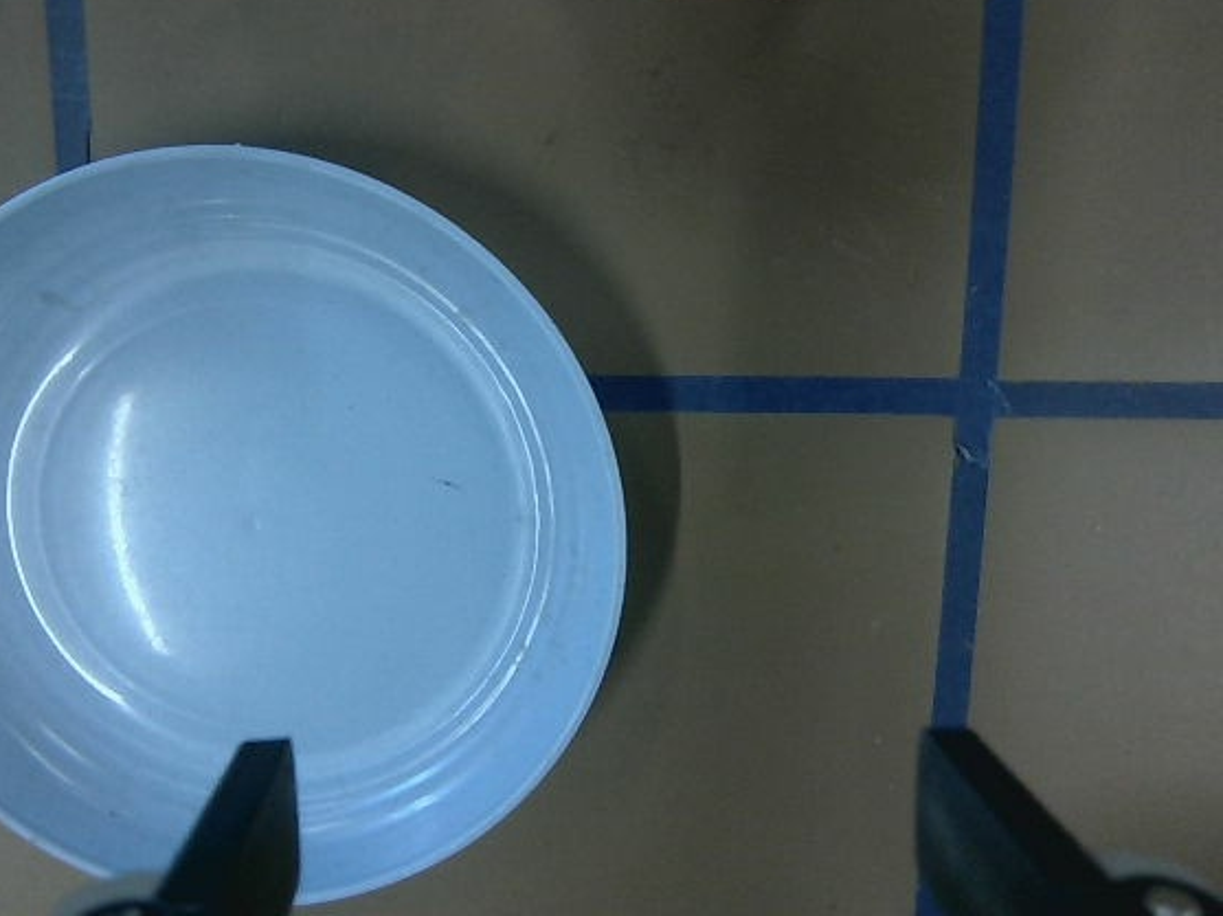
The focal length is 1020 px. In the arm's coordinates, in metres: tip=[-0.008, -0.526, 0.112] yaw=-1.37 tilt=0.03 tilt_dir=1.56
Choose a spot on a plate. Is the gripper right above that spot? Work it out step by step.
Plate: at (225, 455)
Going straight down, the gripper lands at: (582, 566)
Gap right in the picture ≈ -0.095 m
Gap up in the picture ≈ 0.029 m
Picture right, in the arm's axes = (cos(yaw), sin(yaw)) = (cos(-1.37), sin(-1.37)) = (0.199, -0.980)
Picture up, in the arm's axes = (-sin(yaw), cos(yaw)) = (0.980, 0.199)
Move = gap right × picture right + gap up × picture up = -0.095 × (0.199, -0.980) + 0.029 × (0.980, 0.199) = (0.010, 0.099) m
New position = tip + move = (-0.008, -0.526) + (0.010, 0.099) = (0.002, -0.427) m
Length of the move = √(0.010² + 0.099²) = 0.100 m
Lined up (within 0.02 m)? 0.100 ≥ 0.02, so no
